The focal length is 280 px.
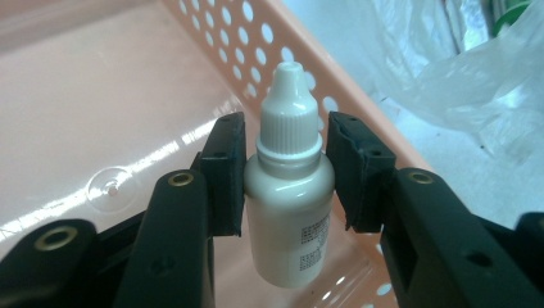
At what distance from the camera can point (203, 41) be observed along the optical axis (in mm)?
185

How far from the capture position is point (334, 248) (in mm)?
170

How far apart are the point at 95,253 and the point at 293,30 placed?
0.103m

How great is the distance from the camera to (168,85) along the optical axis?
0.603 feet

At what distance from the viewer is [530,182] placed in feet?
0.709

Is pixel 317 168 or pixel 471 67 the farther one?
pixel 471 67

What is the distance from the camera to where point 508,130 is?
229mm

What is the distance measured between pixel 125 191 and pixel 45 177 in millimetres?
43

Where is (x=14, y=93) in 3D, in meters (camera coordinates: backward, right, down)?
(-0.164, -0.153, -0.036)

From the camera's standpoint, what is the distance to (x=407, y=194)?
0.069 metres

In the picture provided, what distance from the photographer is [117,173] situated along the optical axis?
0.160 m

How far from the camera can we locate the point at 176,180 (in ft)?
0.247

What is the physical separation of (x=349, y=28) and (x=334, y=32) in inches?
0.59

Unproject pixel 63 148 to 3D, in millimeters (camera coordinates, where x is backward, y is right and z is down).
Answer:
(-160, -121, -4)

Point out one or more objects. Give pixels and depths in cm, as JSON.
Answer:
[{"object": "small white dropper bottle", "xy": [289, 198], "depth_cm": 8.8}]

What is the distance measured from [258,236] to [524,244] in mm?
72

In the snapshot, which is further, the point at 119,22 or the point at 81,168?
the point at 119,22

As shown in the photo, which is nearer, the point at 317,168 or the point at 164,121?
the point at 317,168
